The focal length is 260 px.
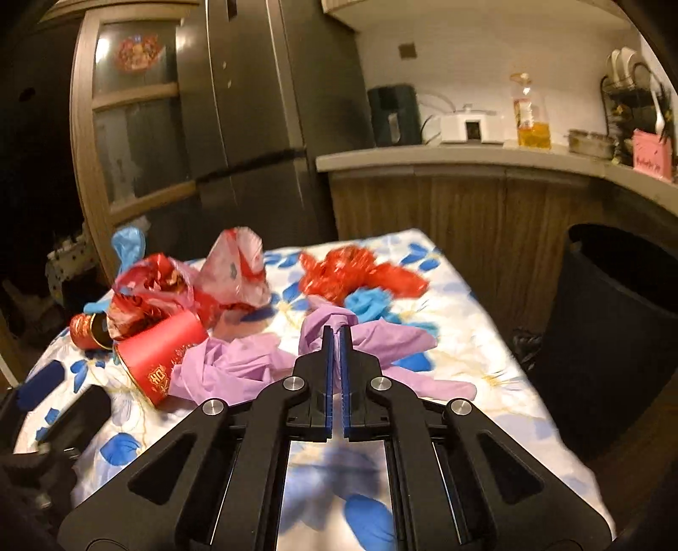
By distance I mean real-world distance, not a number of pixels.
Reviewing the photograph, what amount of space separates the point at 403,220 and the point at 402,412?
822mm

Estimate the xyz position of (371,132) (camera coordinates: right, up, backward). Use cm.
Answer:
(18.5, 72.2, -121.0)

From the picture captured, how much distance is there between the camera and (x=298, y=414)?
0.229ft

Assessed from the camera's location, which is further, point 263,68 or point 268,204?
point 268,204

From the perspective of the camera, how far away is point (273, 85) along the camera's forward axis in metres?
0.68

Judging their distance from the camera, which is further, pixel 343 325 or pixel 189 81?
pixel 189 81

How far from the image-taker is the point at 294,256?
44.8 centimetres

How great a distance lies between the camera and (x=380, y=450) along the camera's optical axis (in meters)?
0.13

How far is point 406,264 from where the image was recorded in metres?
0.38

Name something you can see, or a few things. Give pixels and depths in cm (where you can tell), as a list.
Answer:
- red plastic bag [351,271]: 26.9 cm
- black trash bin [614,322]
- purple plastic bag [254,360]: 17.3 cm
- wooden counter [466,157]: 61.8 cm
- small blue bag [368,303]: 22.3 cm
- floral tablecloth [487,339]: 21.1 cm

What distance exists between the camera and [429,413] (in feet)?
0.23

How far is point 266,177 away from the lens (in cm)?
87.3

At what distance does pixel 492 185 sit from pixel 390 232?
38.7 cm

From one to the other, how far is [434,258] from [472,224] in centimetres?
44.9

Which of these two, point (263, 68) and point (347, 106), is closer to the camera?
point (263, 68)

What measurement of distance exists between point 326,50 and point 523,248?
1094mm

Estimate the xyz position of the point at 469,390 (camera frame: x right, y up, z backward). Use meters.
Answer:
(0.098, -0.089, -0.156)

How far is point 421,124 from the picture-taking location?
103.3 cm
